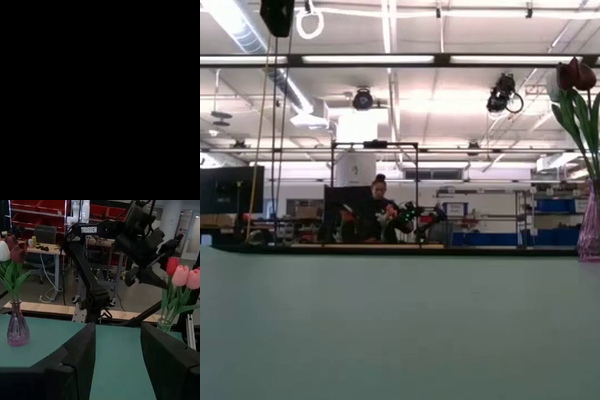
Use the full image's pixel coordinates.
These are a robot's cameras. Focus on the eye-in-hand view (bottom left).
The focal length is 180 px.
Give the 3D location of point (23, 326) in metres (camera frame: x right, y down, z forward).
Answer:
(-0.246, 0.085, 0.579)

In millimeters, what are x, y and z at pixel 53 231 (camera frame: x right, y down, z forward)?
(-882, -1310, 3457)

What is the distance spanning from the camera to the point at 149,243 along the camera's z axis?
1.458 feet

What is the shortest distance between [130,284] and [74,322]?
1.084ft

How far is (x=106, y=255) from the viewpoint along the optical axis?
3490 mm

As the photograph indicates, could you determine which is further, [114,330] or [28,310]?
[28,310]

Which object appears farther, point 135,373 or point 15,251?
point 135,373

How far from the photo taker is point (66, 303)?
2908mm

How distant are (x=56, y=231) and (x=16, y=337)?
350.2 cm

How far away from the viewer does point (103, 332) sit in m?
0.68

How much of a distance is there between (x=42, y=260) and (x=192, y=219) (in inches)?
163.84

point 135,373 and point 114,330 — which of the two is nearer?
point 135,373

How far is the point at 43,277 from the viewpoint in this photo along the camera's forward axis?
12.173ft

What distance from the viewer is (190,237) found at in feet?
16.31

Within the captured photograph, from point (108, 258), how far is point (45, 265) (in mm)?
1205

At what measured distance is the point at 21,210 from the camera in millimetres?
3720

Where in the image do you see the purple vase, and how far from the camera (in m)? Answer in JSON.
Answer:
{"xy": [18, 329], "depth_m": 0.569}

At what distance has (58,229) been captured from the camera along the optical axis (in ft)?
12.28
